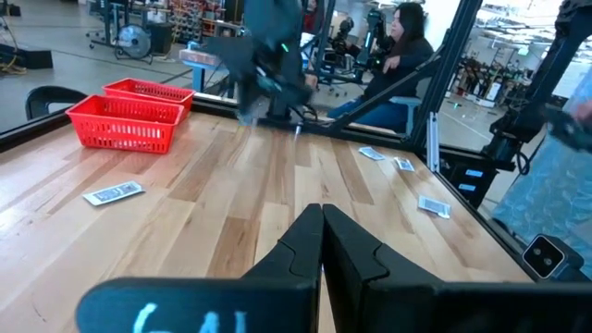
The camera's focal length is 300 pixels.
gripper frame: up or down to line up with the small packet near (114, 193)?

Down.

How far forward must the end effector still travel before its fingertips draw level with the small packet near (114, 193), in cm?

24.9 cm.

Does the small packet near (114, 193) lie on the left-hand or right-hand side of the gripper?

Left.

